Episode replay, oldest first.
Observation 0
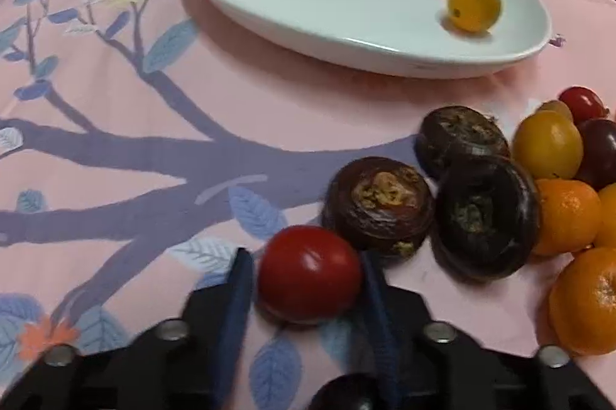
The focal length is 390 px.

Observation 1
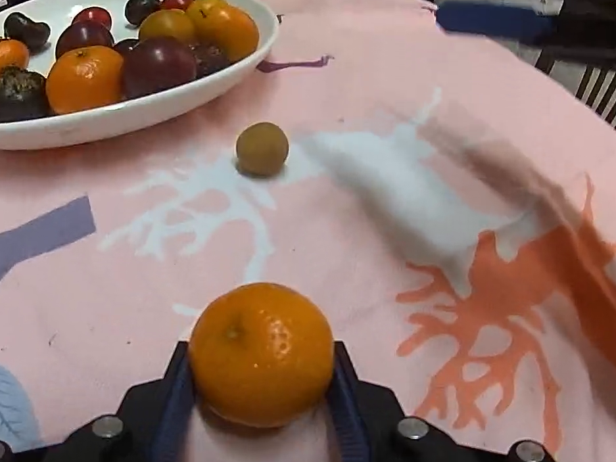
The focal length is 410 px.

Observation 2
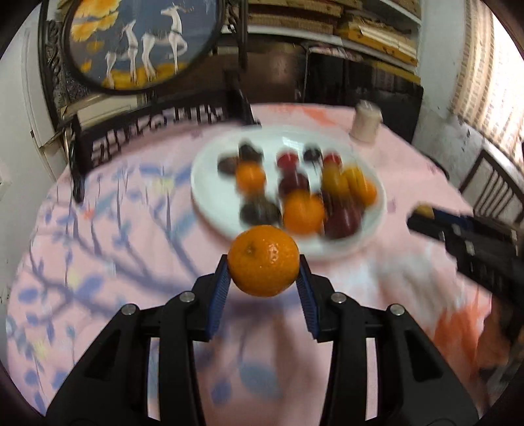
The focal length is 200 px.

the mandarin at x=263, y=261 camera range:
10 centimetres
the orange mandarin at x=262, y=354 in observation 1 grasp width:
4 centimetres
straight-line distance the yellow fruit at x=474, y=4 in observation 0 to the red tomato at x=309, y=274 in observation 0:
21 centimetres
